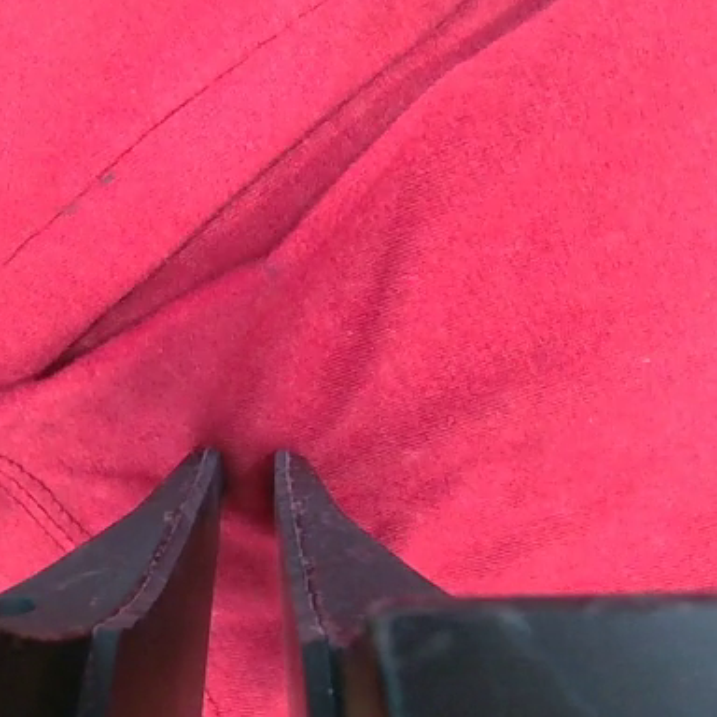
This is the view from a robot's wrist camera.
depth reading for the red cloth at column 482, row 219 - 12.5 cm
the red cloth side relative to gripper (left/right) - right
